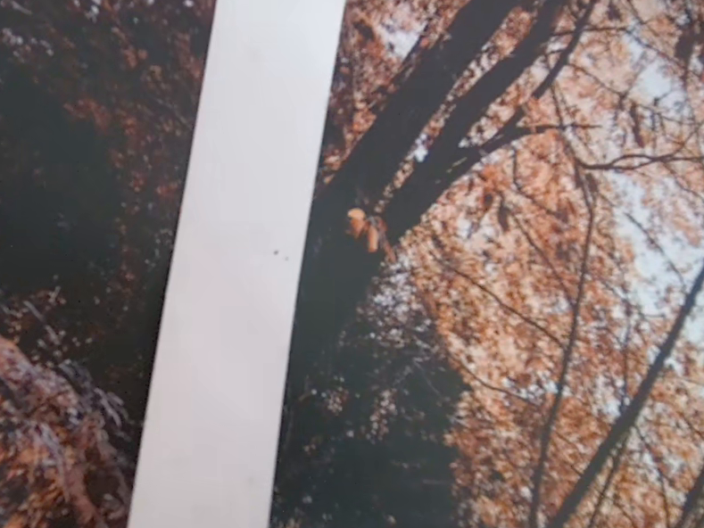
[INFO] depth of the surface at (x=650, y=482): 16.2 centimeters.
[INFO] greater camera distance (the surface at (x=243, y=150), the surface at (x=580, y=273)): The surface at (x=580, y=273).
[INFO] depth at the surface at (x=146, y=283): 11.3 centimeters.
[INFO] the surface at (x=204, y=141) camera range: 11.9 centimeters.
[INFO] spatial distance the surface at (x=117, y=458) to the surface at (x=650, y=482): 13.1 centimeters.
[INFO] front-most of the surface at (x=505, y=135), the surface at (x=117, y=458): The surface at (x=117, y=458).
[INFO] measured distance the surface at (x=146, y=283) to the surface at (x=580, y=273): 10.3 centimeters.
